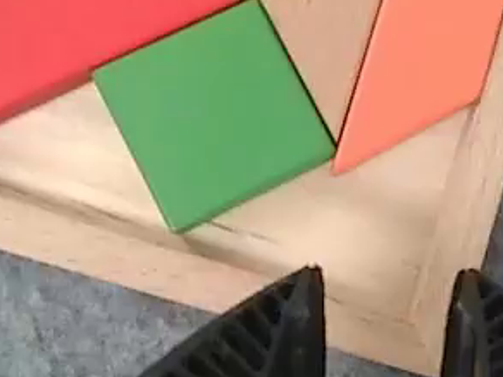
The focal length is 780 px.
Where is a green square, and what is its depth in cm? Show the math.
Pixel: (211, 107)
Opposite edges: (133, 154), (298, 72)
Apparent span = sqrt((298 - 133)^2 + (154 - 72)^2) = 184 px
Physical span ≈ 3.7 cm
Distance = focal length * physical span / apparent span = 780 * 3.7 / 184 = 15.7 cm
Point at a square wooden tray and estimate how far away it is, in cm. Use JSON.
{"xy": [391, 231], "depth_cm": 16.5}
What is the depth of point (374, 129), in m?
0.16
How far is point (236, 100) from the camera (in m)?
0.16
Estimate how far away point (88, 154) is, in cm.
16.1
